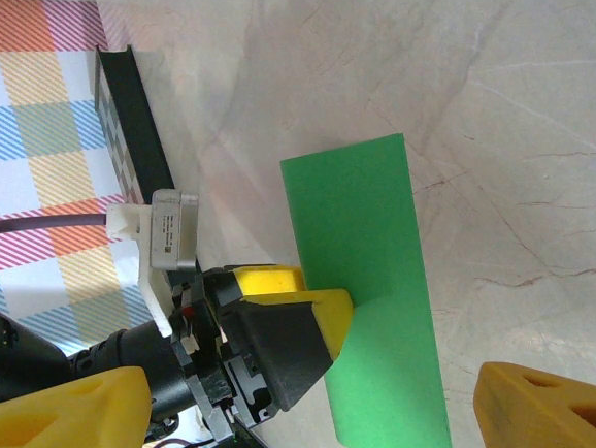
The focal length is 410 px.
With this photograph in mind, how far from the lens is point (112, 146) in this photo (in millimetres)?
637

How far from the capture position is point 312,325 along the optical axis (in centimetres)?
20.7

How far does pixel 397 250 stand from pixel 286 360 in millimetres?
80

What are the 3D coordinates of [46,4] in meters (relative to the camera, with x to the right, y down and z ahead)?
(-0.435, -0.380, 0.714)

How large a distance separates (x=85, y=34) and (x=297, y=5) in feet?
2.20

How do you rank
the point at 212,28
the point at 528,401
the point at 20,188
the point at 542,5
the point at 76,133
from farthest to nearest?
the point at 76,133 → the point at 20,188 → the point at 212,28 → the point at 542,5 → the point at 528,401

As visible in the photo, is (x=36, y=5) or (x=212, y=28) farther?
(x=36, y=5)

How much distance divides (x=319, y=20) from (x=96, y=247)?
25.84 inches

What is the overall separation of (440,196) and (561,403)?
0.12 metres

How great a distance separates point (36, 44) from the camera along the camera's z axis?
70.4cm

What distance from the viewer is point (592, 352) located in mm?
140

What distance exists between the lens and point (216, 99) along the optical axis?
1.190 ft

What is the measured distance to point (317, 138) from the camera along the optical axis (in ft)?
0.82

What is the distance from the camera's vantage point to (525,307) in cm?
15.8

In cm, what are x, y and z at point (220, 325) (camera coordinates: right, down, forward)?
(-4.3, 5.6, 22.3)

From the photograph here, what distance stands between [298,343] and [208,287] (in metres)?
0.09

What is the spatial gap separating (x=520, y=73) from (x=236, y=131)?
0.794 feet

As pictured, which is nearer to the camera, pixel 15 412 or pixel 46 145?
pixel 15 412

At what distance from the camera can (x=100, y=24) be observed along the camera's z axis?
75.4 centimetres

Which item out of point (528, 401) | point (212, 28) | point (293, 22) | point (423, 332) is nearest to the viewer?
point (528, 401)

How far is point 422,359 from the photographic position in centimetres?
21.3

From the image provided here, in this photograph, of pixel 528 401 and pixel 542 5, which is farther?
pixel 542 5

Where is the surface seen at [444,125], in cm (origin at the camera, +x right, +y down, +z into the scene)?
(6.2, -4.2, 17.1)
